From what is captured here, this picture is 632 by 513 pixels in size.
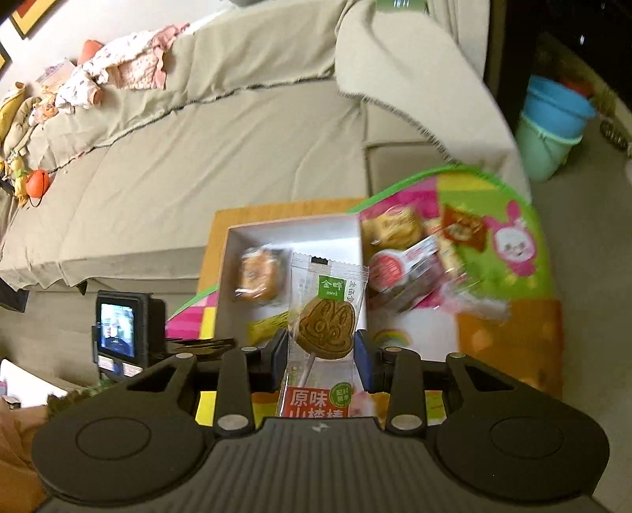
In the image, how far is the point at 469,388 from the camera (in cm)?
6.4

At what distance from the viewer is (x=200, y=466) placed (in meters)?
0.041

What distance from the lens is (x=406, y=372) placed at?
0.252 ft

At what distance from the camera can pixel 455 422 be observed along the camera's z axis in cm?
5.2

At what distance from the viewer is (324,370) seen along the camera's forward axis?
5.09 inches

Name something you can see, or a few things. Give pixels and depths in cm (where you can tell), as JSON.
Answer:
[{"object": "lit screen", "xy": [119, 324]}, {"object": "lollipop packet", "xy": [326, 328], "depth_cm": 13.2}]

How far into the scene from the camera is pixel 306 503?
0.035 m

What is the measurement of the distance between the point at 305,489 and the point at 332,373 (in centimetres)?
9.3

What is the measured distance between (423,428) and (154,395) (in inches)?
2.56

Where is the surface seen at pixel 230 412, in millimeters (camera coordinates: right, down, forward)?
(-19, 34, 59)

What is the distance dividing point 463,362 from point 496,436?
0.036 meters

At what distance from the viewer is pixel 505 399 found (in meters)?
0.055

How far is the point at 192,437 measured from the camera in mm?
48

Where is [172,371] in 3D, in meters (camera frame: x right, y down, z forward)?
(-0.044, 0.032, 0.077)

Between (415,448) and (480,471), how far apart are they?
0.015m
